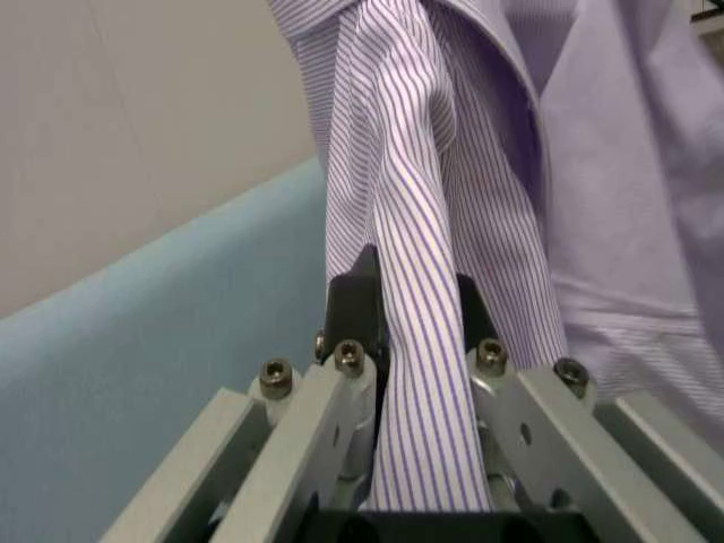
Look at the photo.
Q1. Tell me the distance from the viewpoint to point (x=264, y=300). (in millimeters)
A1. 581 mm

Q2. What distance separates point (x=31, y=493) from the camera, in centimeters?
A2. 39.2 cm

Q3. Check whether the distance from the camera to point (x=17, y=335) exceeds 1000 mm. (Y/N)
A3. N

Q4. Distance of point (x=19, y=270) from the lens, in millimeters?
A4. 481 mm

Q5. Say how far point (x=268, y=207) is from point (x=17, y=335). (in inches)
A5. 13.2 in

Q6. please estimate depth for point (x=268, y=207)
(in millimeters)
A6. 608 mm

